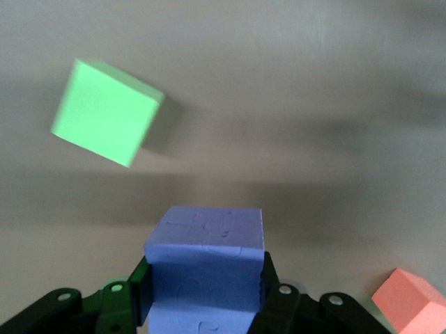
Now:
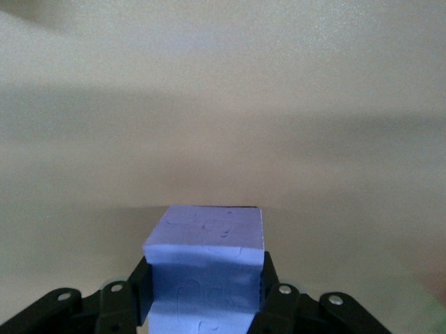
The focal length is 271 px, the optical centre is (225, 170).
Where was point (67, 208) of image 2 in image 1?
hidden
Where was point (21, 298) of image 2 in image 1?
hidden
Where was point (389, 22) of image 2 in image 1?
[333, 155]
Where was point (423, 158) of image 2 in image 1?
[350, 215]
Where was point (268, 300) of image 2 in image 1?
on the gripper
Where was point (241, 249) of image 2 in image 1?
moved
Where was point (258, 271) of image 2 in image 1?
on the gripper
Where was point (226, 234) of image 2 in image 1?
moved
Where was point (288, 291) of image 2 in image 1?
on the gripper
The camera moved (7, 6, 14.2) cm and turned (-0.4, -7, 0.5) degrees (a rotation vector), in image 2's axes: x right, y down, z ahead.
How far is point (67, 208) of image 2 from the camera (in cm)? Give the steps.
In image 1: hidden, so can't triangulate
Depth: about 18.4 cm
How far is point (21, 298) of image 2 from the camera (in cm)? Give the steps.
In image 1: hidden, so can't triangulate
Depth: about 21.3 cm
